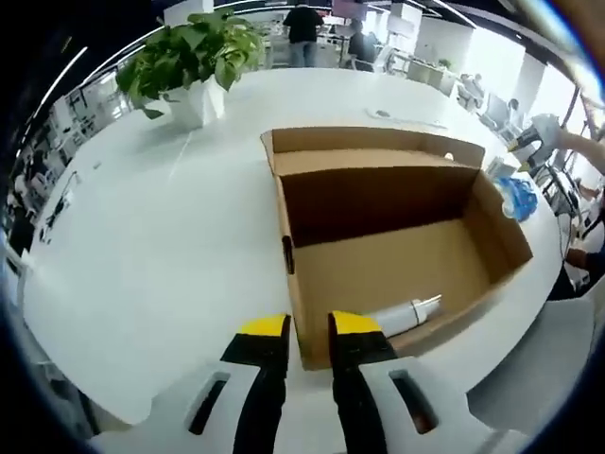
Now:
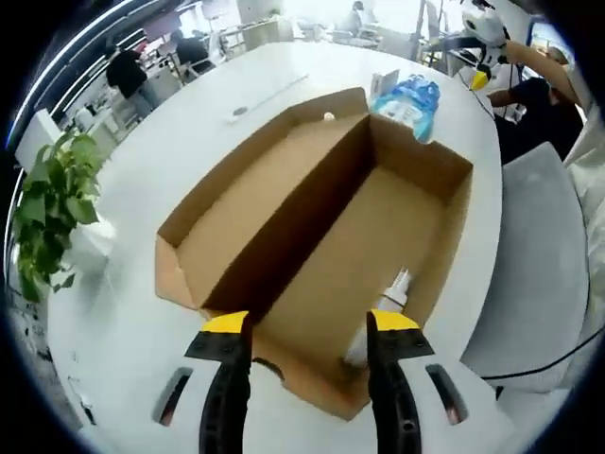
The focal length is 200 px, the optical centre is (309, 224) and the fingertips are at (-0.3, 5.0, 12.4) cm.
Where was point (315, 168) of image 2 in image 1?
[421, 167]
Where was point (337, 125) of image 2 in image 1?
[453, 162]
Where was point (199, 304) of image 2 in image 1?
[278, 174]
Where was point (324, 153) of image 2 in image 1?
[433, 165]
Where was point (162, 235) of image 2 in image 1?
[274, 133]
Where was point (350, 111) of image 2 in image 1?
[466, 161]
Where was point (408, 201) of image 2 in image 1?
[466, 258]
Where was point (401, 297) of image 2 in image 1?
[422, 316]
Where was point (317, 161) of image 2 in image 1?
[425, 164]
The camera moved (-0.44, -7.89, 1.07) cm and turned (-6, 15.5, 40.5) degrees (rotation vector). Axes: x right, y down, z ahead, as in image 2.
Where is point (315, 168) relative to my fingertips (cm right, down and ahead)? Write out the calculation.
Same point in image 1: (421, 167)
Lens distortion: too large to triangulate
Depth by eye ≈ 18.9 cm
Right of the camera = (x - centre x) · depth / focal length = (315 - 309) · 18.9 / 200 = 0.6 cm
Down from the camera = (y - centre y) · depth / focal length = (168 - 224) · 18.9 / 200 = -5.3 cm
From the fingertips = (right, down, depth) - fingertips = (0.6, -5.3, 18.9) - (-0.3, 5.0, 12.4) = (0.9, -10.3, 6.5) cm
Is that point where the fingertips would close? no
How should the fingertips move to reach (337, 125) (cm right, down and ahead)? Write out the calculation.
Same point in image 1: (453, 162)
Lens distortion: too large to triangulate
Depth by eye ≈ 24.0 cm
Right of the camera ≈ 3.7 cm
Down from the camera ≈ -13.2 cm
From the fingertips = (right, down, depth) - fingertips = (3.7, -13.2, 24.0) - (-0.3, 5.0, 12.4) = (4.0, -18.2, 11.6) cm
Is that point where the fingertips would close? no
